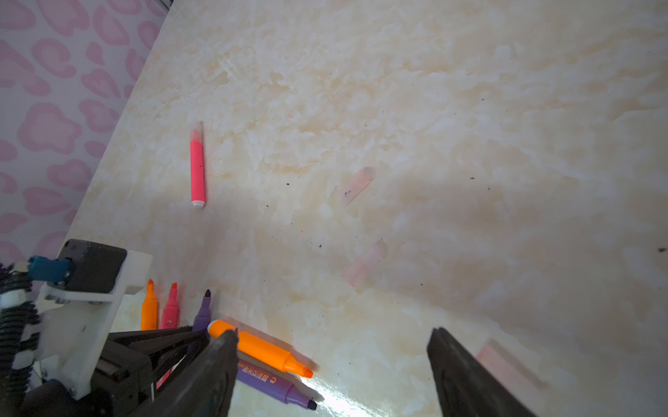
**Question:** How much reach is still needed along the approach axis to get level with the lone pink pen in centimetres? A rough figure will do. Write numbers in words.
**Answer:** twenty-five centimetres

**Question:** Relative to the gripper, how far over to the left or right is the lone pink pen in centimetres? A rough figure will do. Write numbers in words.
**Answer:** left eighteen centimetres

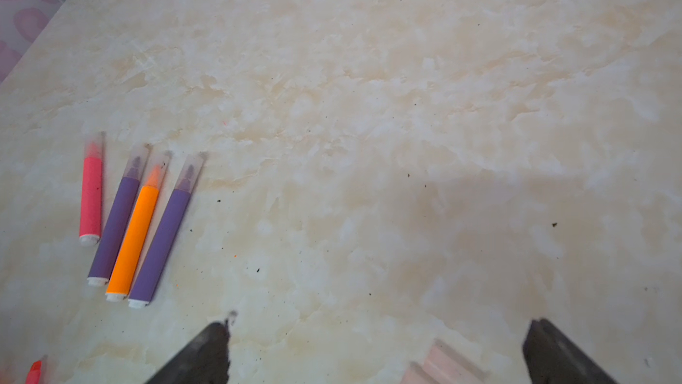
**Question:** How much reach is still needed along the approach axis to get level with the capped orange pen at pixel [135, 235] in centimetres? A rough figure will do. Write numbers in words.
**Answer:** eighteen centimetres

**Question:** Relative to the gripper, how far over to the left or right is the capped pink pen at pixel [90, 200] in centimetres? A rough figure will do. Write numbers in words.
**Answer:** left twenty-nine centimetres

